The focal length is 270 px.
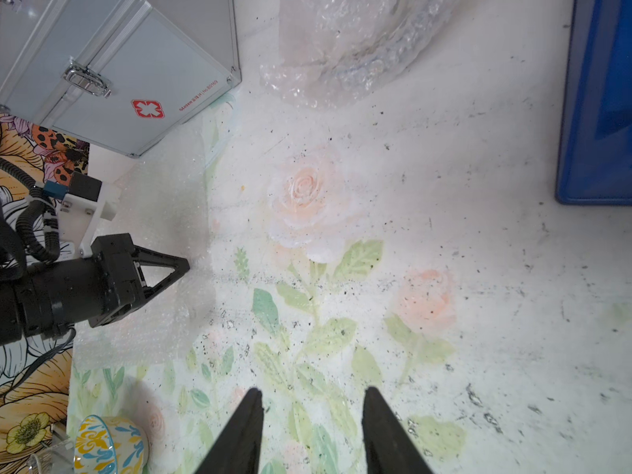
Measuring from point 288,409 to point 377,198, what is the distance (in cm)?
20.5

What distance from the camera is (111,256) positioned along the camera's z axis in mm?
253

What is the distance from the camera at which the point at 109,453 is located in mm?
360

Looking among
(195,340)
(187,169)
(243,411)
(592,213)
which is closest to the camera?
(243,411)

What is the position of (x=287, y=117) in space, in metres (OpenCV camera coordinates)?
(-0.031, -0.119, 0.289)

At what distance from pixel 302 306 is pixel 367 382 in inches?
3.31

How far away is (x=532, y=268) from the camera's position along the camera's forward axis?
0.575 feet

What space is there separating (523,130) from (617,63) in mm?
58

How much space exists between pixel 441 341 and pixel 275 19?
0.353 m

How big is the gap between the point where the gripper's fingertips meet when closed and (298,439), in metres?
0.198

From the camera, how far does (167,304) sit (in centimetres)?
36.1

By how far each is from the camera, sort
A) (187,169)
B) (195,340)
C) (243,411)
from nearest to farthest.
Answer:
(243,411)
(195,340)
(187,169)

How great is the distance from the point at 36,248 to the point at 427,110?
349mm

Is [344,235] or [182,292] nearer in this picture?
[344,235]

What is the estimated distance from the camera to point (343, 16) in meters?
0.177

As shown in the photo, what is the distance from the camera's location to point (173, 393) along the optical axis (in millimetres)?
340

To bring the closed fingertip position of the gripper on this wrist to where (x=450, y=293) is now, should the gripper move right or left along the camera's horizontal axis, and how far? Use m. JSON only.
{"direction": "right", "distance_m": 0.100}

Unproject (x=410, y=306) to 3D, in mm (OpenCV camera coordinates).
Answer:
(74, 52, 209)

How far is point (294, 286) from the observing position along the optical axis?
0.264 meters

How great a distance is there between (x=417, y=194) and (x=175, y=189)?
0.325 metres

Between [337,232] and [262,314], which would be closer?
[337,232]

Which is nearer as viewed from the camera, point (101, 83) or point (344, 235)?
point (344, 235)

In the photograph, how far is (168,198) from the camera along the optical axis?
0.384 meters

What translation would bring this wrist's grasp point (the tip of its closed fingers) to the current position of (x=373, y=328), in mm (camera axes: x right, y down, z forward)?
(49, 18, 128)

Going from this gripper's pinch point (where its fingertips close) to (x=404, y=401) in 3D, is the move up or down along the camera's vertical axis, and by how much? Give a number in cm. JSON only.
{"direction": "down", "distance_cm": 6.6}

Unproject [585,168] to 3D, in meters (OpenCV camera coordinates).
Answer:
(0.142, -0.034, 0.143)

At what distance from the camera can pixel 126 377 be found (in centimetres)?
39.8
